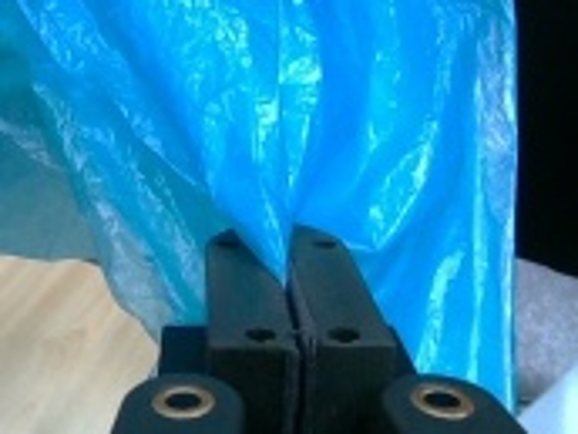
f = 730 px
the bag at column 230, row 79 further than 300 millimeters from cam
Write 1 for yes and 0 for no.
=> 0
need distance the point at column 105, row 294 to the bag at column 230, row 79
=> Close to 408 millimeters.
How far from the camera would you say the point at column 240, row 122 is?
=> About 122 millimeters.
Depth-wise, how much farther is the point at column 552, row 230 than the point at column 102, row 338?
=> It's 765 millimeters farther away.
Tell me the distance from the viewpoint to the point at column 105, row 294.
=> 507 millimeters or so.
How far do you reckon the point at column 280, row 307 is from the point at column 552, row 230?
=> About 1224 millimeters.
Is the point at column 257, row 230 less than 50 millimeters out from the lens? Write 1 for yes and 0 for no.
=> 0
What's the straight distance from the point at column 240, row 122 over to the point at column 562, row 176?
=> Somewhere around 1143 millimeters.
